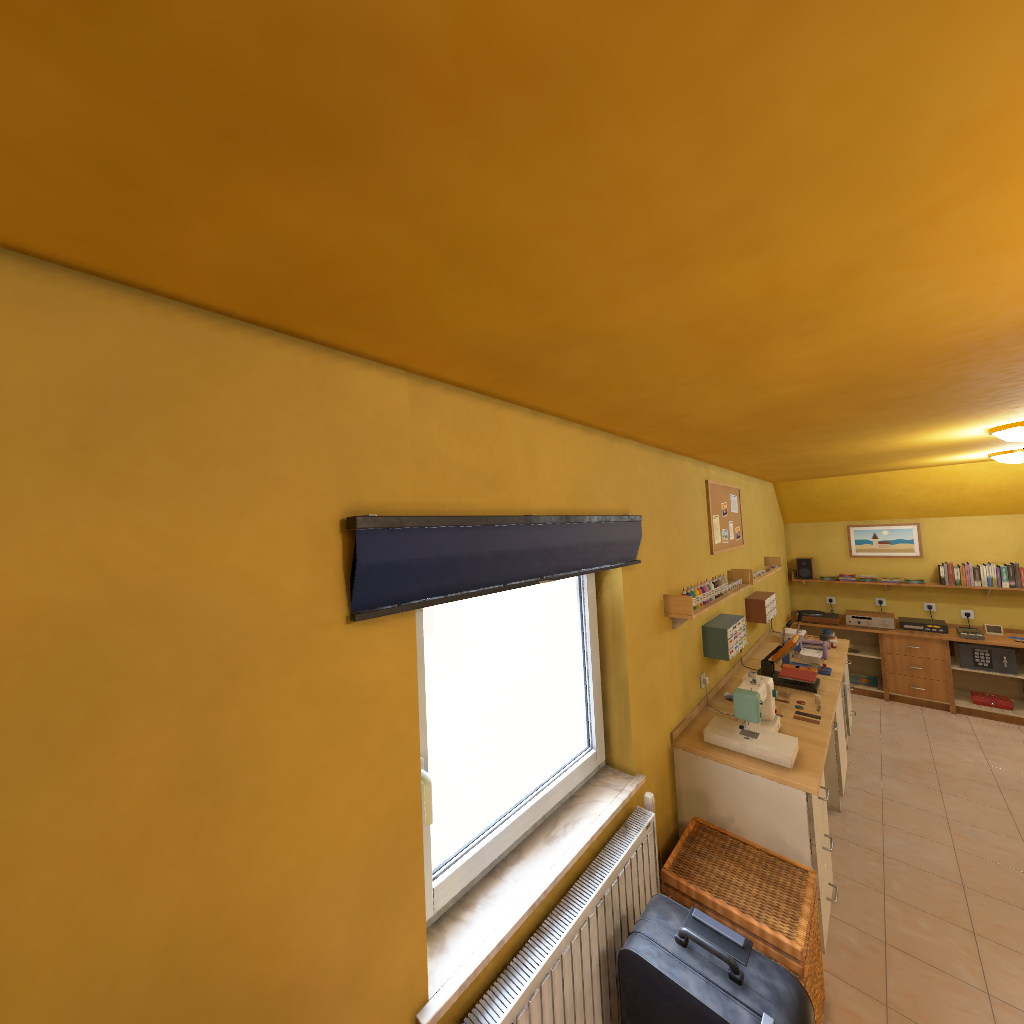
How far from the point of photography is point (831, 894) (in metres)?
1.879

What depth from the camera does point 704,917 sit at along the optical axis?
4.113 feet

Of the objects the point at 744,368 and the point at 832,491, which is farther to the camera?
the point at 832,491

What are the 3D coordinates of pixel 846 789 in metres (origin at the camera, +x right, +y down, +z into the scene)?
(2.393, 1.985, 2.767)

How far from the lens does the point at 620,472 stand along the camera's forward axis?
73.34 inches

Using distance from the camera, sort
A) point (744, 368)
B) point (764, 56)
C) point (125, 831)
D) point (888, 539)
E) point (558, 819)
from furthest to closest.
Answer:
1. point (888, 539)
2. point (558, 819)
3. point (744, 368)
4. point (125, 831)
5. point (764, 56)

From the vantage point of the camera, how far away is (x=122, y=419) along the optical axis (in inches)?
24.76

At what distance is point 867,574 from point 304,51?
6.073 metres

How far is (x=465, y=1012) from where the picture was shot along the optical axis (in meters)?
1.022

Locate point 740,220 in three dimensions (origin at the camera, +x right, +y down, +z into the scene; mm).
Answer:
(334, -426, 566)

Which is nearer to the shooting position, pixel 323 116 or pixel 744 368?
pixel 323 116

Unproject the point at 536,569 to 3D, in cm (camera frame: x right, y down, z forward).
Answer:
(8.5, 19.9, 133.5)

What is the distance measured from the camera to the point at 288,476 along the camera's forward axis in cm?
80.2

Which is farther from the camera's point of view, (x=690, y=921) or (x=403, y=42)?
(x=690, y=921)

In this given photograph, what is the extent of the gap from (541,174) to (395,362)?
59.6cm

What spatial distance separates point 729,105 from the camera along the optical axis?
1.341 ft

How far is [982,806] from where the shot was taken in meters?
2.548

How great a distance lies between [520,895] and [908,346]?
1.938 m

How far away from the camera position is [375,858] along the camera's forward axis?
878 millimetres

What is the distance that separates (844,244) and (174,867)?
149.5 centimetres

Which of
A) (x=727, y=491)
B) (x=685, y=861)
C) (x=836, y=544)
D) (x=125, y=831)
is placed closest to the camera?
(x=125, y=831)

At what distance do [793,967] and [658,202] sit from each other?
2.263 meters

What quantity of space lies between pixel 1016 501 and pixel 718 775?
439.7cm
